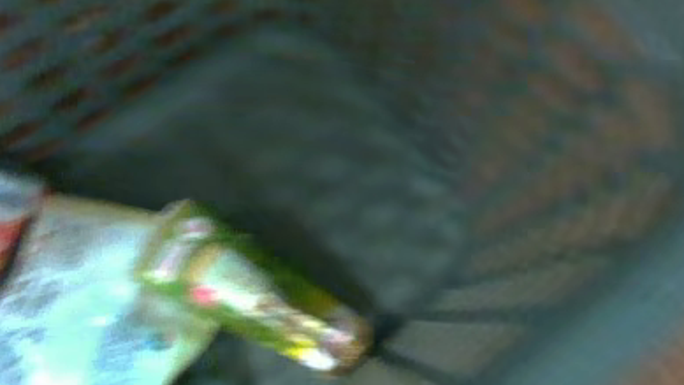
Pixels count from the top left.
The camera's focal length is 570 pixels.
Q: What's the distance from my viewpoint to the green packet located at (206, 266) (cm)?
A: Roughly 31.6 cm.
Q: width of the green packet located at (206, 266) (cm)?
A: Roughly 5.0 cm.
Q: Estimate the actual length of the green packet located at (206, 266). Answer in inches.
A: Roughly 5.6 in.
